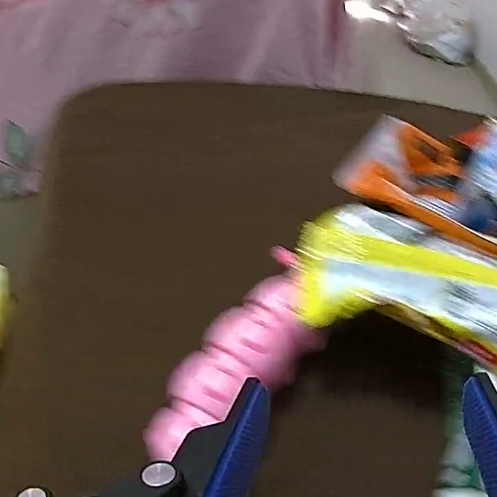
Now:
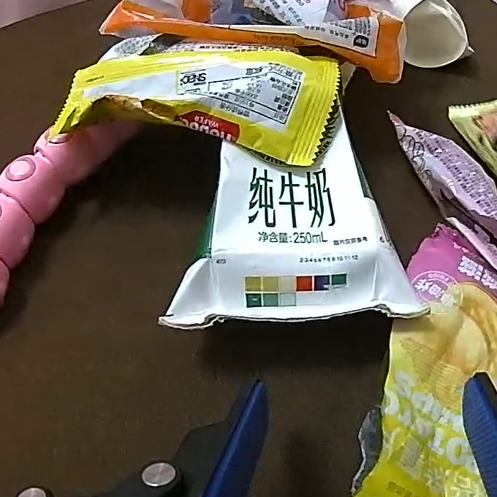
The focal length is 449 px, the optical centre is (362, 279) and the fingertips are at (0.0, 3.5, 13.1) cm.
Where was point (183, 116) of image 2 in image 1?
[458, 340]
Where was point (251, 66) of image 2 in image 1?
out of view
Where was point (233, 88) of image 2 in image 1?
out of view
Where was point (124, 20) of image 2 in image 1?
[375, 187]
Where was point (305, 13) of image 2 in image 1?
out of view
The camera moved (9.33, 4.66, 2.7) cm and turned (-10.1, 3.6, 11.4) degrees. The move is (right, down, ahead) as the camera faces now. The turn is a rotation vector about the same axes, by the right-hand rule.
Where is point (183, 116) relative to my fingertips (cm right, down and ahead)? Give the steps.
Match in image 1: (458, 340)
Lens distortion: too large to triangulate
Depth ≈ 14.9 cm
Right of the camera ≈ -6.6 cm
Down from the camera ≈ -6.0 cm
From the fingertips = (right, down, depth) − fingertips = (-6.6, -6.0, 14.9) − (0.0, 3.5, 13.1) = (-6.6, -9.5, 1.8) cm
Between the fingers? no
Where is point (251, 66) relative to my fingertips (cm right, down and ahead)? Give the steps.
Match in image 1: out of view, so can't triangulate
Depth ≈ 15.8 cm
Right of the camera ≈ -4.4 cm
Down from the camera ≈ -8.4 cm
From the fingertips = (right, down, depth) − fingertips = (-4.4, -8.4, 15.8) − (0.0, 3.5, 13.1) = (-4.4, -11.9, 2.7) cm
Between the fingers? no
